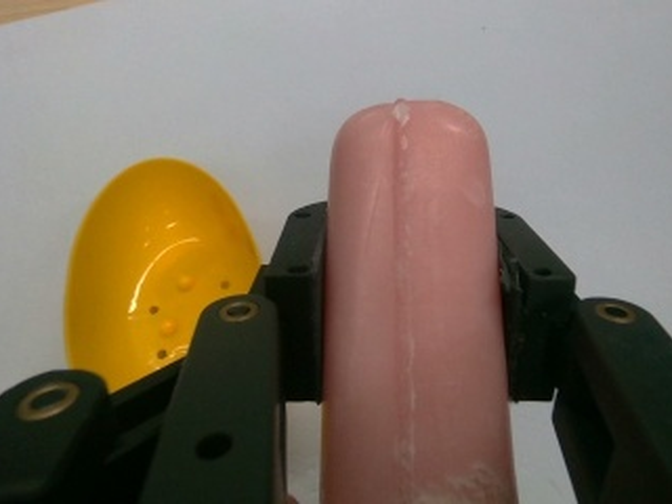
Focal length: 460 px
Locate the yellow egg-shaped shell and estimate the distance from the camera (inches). column 152, row 278, 8.1 inches
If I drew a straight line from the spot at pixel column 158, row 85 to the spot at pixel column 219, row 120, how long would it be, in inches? It's about 1.9 inches.
